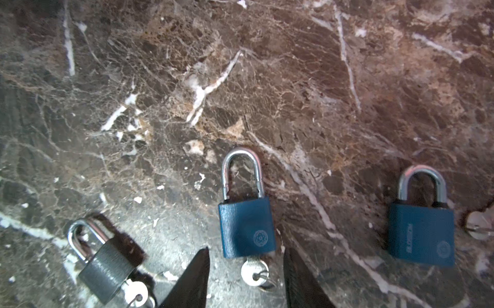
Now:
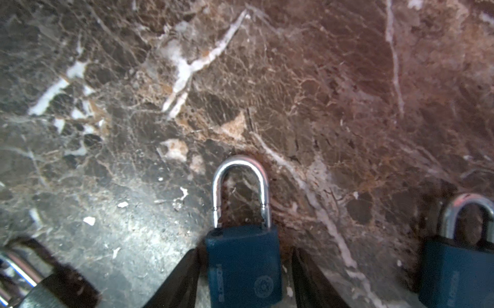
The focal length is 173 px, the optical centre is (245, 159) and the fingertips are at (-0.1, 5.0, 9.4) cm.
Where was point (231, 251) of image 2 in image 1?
[236, 213]
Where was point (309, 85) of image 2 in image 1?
[287, 96]
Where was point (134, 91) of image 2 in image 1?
[167, 110]
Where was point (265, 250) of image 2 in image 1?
[260, 212]
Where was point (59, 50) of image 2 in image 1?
[120, 88]
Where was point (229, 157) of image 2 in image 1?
[232, 149]
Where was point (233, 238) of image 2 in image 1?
[236, 203]
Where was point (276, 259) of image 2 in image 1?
[269, 218]
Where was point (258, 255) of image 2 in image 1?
[255, 215]
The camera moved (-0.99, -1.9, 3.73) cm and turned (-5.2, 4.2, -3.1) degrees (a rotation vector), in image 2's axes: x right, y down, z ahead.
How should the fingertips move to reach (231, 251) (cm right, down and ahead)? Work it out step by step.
In image 1: (236, 213)
Lens distortion: small
Corrected for the turn = (236, 213) rotated by (5.2, -4.2, 3.1) degrees = (221, 196)
Parallax in y = 196 − 251 = -55 px
Pixels from centre = 196 − 159 = 37 px
Depth = (focal length × move down − pixels from centre × move ahead) ÷ parallax = (173 × (-1.9) − 37 × 3.73) ÷ (-55) = (-328.7 − 138.01) ÷ (-55) = -466.71 ÷ (-55) = 8.5 cm
Right of the camera ≈ -0.7 cm
Down from the camera ≈ 4.2 cm
From the fingertips = (right, down, depth) − fingertips = (-0.7, 4.2, 8.5) − (-0.1, 5.0, 9.4) = (-0.6, -0.8, -0.9) cm
Would closing now pinch that exact spot? maybe
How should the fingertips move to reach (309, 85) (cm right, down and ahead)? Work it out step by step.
In image 1: (287, 96)
Lens distortion: small
Corrected for the turn = (287, 96) rotated by (5.2, -4.2, 3.1) degrees = (279, 81)
Parallax in x = 279 − 309 = -30 px
Pixels from centre = 279 − 245 = 34 px
Depth = (focal length × move right − pixels from centre × move ahead) ÷ parallax = (173 × (-0.99) − 34 × 3.73) ÷ (-30) = (-171.27 − 126.82) ÷ (-30) = -298.09 ÷ (-30) = 9.9 cm
Right of the camera ≈ 3.7 cm
Down from the camera ≈ -4.0 cm
From the fingertips = (right, down, depth) − fingertips = (3.7, -4.0, 9.9) − (-0.1, 5.0, 9.4) = (3.8, -9.0, 0.5) cm
Would closing now pinch that exact spot? no
